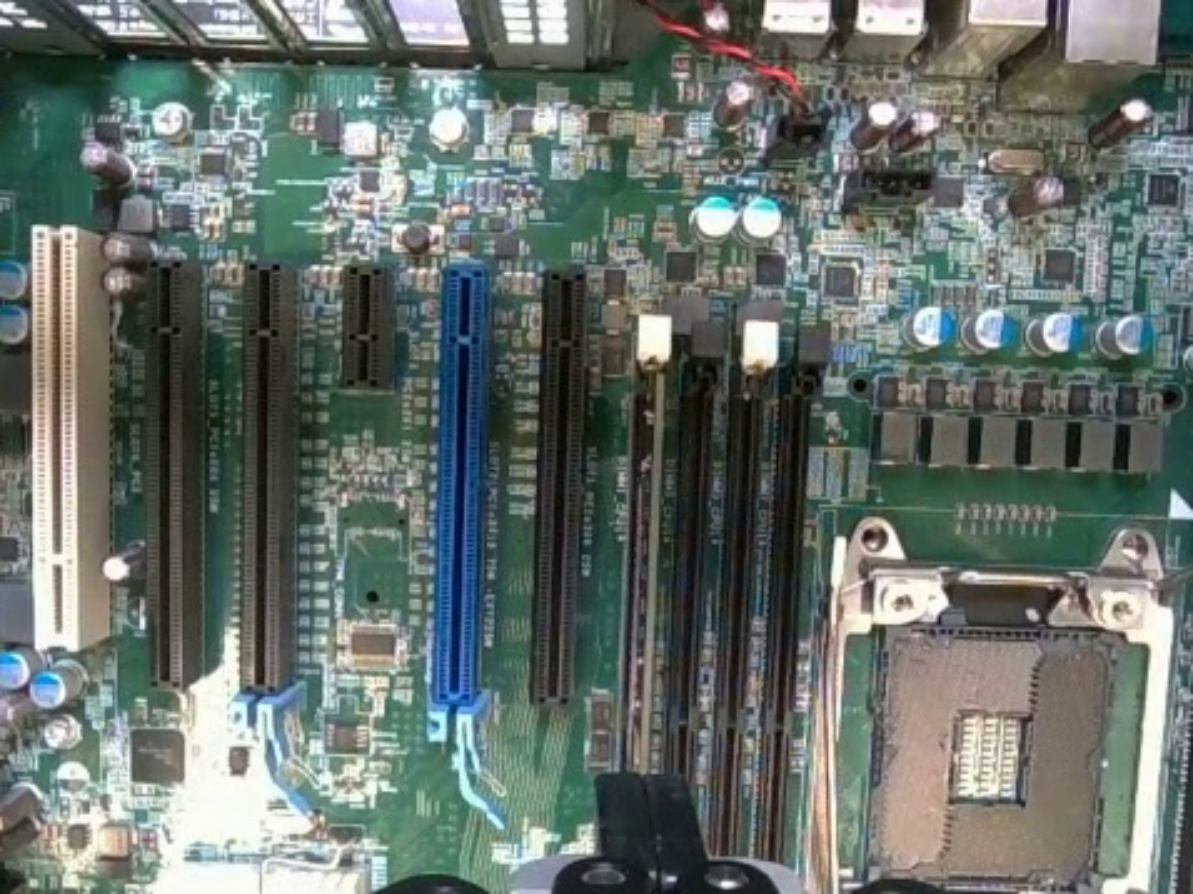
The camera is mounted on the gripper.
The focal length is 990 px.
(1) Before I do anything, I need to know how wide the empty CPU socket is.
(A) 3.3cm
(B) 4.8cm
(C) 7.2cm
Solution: (B) 4.8cm
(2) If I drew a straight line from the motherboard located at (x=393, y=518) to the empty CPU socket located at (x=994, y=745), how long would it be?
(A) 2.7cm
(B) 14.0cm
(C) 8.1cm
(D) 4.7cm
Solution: (B) 14.0cm
